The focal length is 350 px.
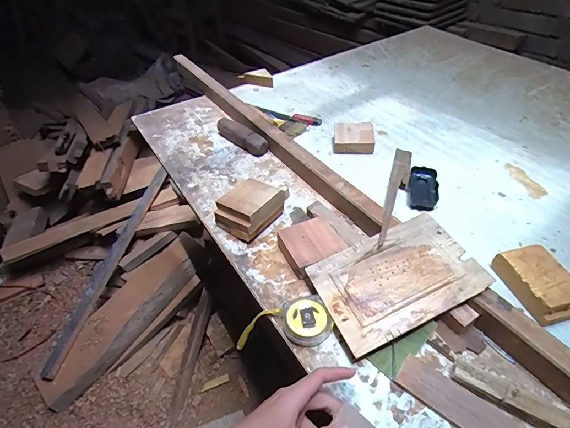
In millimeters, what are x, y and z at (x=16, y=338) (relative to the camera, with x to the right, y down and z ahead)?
(-1035, 478, 1332)

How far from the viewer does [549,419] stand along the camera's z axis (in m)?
0.384

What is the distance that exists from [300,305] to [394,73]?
34.77 inches

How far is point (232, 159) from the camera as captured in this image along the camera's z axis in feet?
2.637

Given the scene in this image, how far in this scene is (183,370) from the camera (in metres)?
1.165

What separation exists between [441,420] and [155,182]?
1.428 m

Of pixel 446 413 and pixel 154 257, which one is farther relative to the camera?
pixel 154 257

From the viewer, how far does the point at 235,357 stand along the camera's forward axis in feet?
3.887

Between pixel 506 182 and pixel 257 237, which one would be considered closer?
pixel 257 237

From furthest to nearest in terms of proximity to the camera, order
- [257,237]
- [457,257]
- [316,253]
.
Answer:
[257,237] > [316,253] > [457,257]

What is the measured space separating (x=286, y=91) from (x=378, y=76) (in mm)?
297

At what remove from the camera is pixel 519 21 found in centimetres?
183.4

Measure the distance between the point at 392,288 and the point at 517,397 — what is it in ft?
0.593

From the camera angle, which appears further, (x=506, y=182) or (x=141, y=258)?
(x=141, y=258)

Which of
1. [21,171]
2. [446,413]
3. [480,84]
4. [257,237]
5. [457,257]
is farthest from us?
[21,171]

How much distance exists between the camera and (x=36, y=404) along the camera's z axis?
1.141 meters

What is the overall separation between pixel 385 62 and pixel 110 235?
50.93 inches

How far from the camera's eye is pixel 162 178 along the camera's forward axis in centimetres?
155.3

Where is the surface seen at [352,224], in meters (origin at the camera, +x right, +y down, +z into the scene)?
(0.125, 0.019, 0.640)

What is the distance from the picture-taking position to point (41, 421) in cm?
112.3

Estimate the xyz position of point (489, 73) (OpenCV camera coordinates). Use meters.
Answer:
(0.638, -0.439, 1.078)

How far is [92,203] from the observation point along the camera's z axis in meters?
1.646

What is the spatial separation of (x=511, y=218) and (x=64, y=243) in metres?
1.574
